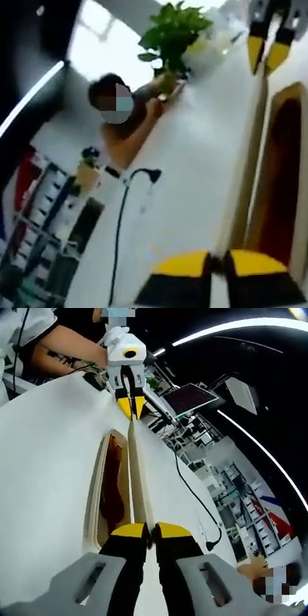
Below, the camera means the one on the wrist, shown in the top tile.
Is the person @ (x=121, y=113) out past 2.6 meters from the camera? No.
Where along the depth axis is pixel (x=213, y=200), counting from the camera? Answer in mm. Pixel (x=213, y=200) sits about 287 millimeters away.
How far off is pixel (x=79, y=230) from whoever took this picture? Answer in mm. That's 3472 millimeters.
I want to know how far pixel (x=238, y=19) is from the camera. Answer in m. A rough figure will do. Maybe 1.23 meters.
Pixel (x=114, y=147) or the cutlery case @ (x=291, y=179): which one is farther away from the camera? Pixel (x=114, y=147) is deeper.
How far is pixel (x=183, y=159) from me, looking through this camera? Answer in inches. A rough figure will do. 19 inches or so.
